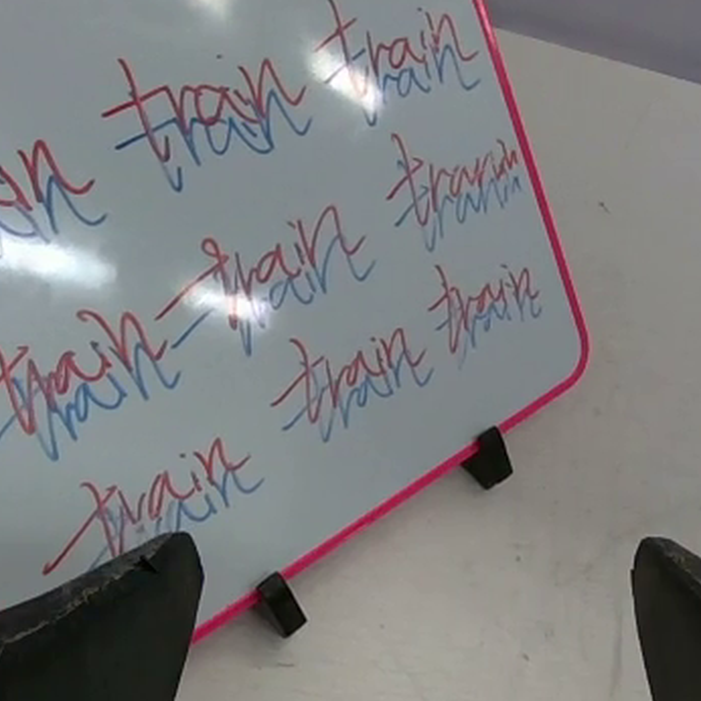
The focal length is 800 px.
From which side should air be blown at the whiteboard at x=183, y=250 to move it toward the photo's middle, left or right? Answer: left
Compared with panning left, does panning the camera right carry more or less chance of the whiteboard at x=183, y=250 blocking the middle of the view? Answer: less
